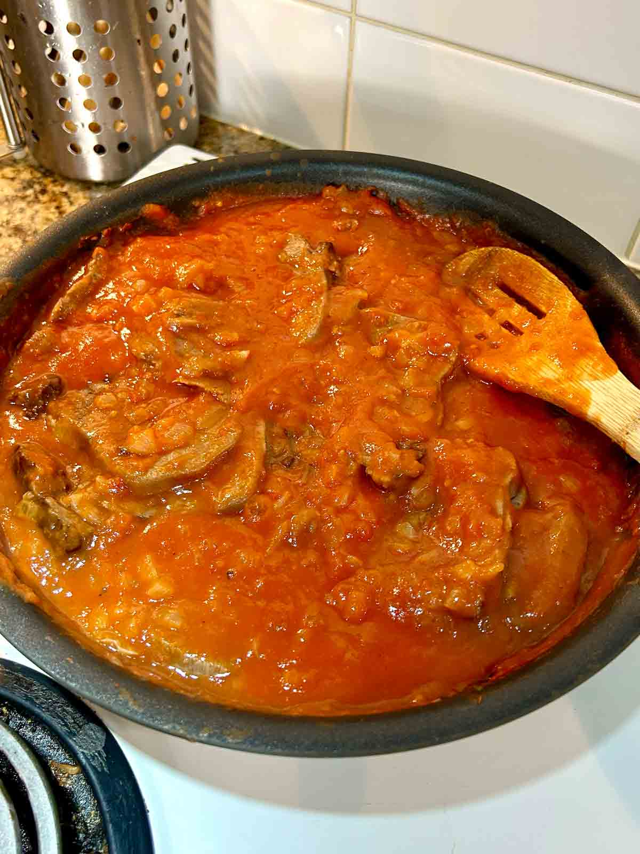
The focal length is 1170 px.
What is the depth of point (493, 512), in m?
0.49
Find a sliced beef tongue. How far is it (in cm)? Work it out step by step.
Position in the image: (148, 440)
Edge pixels: (50, 419), (231, 447)
Apparent size = sqrt((231 - 50)^2 + (447 - 419)^2) = 183 px
True size ≈ 8.0 cm
Depth = focal length * true size / apparent size = 1170 * 8.0 / 183 = 51.1 cm
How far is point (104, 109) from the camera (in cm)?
64.7
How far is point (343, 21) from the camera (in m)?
0.65
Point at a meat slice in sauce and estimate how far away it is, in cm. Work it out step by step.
Position in the image: (440, 540)
Edge pixels: (357, 622), (507, 451)
Apparent size = sqrt((507 - 357)^2 + (622 - 451)^2) = 227 px
True size ≈ 9.5 cm
Depth = focal length * true size / apparent size = 1170 * 9.5 / 227 = 49.0 cm
